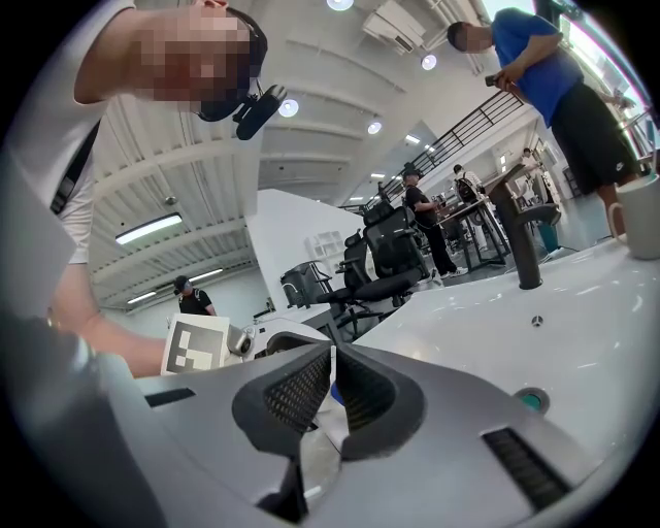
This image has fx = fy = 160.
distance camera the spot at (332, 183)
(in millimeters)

8262 mm

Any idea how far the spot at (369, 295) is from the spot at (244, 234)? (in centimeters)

376.2 cm

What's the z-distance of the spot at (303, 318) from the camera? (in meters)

1.024 m

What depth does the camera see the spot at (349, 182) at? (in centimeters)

794.0 cm

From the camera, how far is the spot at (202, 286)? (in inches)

158.9 in

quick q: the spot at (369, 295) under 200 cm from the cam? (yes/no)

yes

